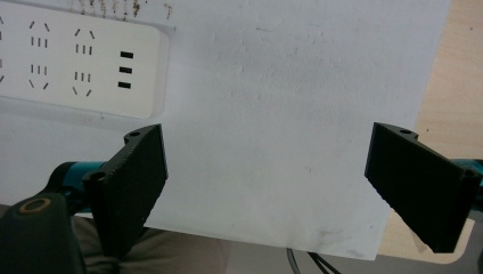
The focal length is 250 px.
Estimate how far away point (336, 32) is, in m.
0.25
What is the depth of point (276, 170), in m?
0.27
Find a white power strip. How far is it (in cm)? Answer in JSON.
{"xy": [81, 62], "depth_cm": 23.1}
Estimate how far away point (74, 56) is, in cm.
23.0
